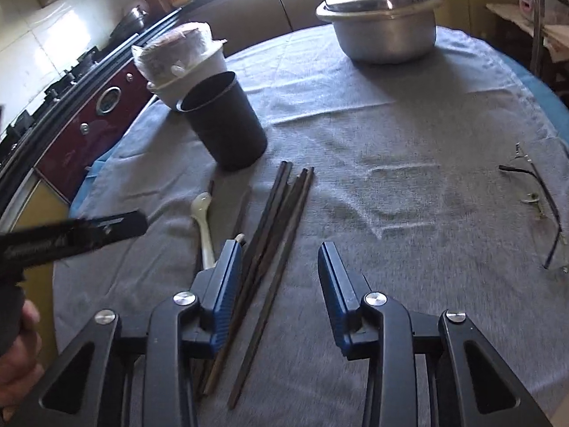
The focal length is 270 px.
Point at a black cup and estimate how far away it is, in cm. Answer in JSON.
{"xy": [216, 108], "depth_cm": 28.1}
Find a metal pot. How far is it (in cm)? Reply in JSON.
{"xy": [383, 20], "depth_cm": 32.1}
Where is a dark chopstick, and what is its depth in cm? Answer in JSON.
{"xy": [290, 236], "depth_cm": 24.9}
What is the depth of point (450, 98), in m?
0.288
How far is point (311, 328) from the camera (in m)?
0.186
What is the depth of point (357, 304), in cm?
7.3
